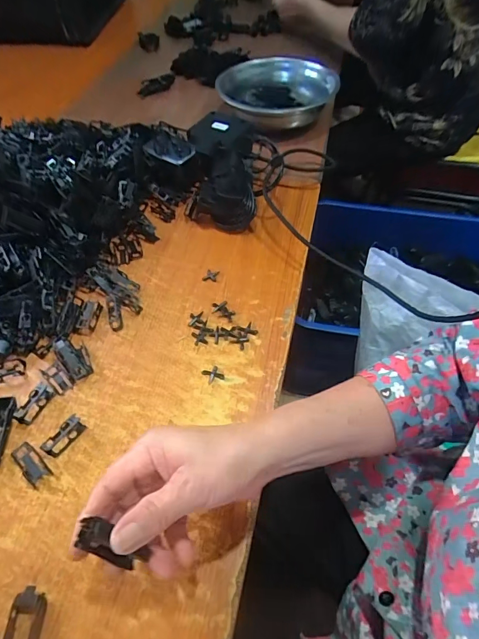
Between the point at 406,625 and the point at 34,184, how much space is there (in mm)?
585

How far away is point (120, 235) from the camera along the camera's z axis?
1.808ft

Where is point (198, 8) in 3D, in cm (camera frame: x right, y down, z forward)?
(-11.8, -88.0, 113.1)

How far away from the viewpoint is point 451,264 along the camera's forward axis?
106.3 centimetres

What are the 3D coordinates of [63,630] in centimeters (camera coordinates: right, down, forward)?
(-12.9, 22.9, 29.4)

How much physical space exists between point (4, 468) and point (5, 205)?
30.4cm

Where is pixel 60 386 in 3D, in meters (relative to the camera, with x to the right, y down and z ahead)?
(-0.184, 0.069, 0.411)

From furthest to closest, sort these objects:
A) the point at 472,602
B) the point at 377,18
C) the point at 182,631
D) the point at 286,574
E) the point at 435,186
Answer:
the point at 435,186, the point at 377,18, the point at 286,574, the point at 182,631, the point at 472,602

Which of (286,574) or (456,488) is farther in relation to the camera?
(286,574)

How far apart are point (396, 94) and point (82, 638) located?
1.053 metres

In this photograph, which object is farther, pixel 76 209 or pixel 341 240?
pixel 341 240

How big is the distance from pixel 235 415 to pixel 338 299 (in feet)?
2.198

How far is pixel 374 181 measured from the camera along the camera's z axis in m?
1.034

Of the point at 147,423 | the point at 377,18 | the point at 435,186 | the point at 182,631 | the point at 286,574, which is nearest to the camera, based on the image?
the point at 182,631

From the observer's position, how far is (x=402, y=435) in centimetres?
33.6

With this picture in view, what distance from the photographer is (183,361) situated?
0.425m

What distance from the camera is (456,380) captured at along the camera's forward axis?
33.3 cm

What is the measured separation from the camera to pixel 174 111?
895 mm

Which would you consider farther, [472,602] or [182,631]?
[182,631]

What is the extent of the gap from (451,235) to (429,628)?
993mm

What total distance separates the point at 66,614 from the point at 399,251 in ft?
3.411

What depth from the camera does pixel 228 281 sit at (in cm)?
48.9

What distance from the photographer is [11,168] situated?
0.487 metres
